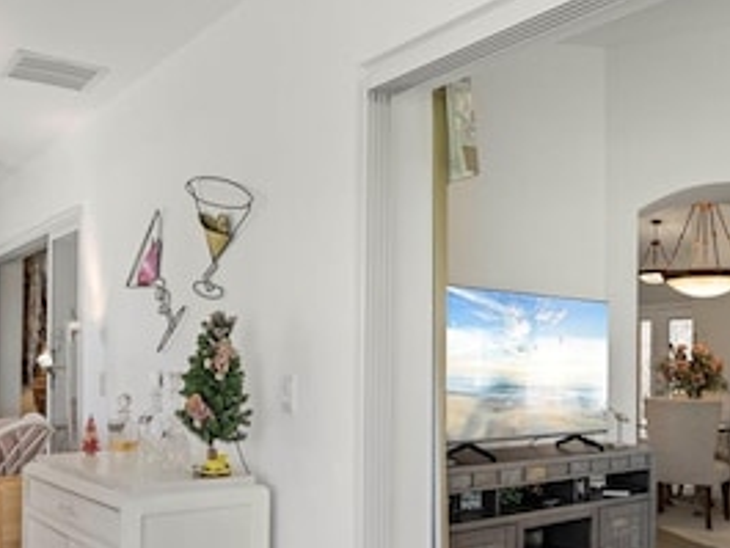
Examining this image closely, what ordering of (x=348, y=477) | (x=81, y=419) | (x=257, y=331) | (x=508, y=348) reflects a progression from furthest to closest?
(x=81, y=419) → (x=508, y=348) → (x=257, y=331) → (x=348, y=477)

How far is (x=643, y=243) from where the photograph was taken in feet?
30.3

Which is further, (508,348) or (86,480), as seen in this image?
(508,348)

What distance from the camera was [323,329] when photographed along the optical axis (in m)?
2.72

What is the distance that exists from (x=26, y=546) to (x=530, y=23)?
8.75ft

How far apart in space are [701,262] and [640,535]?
5603mm

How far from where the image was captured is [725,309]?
32.9 feet

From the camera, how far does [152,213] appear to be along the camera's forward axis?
13.1ft

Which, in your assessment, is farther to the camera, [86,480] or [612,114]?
[612,114]

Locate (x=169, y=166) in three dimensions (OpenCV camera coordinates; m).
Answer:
(-0.86, -0.45, 3.88)

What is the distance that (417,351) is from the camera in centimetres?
268

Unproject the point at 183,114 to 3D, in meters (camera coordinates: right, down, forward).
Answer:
(-0.77, -0.66, 3.79)

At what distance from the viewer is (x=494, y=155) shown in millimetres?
4619

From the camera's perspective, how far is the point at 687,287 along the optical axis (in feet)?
24.0

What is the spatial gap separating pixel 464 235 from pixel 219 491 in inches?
83.6

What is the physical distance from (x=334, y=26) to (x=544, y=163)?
2345 millimetres

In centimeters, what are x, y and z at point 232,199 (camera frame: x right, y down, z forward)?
(-49, -26, 329)

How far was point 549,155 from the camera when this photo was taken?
4.94 metres

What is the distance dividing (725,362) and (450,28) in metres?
8.64

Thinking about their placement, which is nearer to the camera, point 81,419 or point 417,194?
point 417,194

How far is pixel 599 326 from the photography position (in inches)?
177

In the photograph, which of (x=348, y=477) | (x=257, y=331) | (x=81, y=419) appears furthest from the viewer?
(x=81, y=419)

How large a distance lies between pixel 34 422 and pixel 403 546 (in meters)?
2.27
